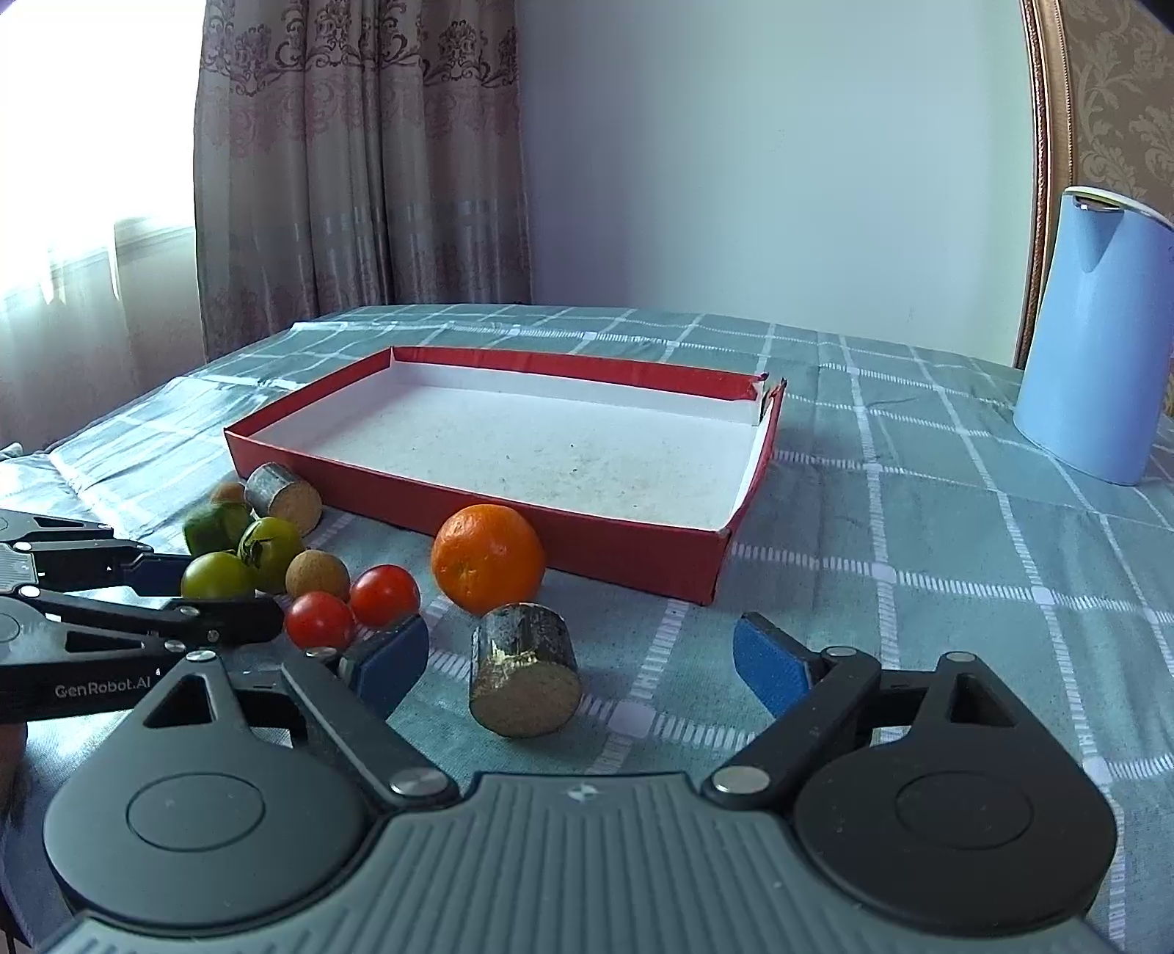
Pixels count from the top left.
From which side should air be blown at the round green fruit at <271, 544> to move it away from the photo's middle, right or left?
Right

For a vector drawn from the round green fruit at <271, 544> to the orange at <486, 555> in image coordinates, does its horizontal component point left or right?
Right

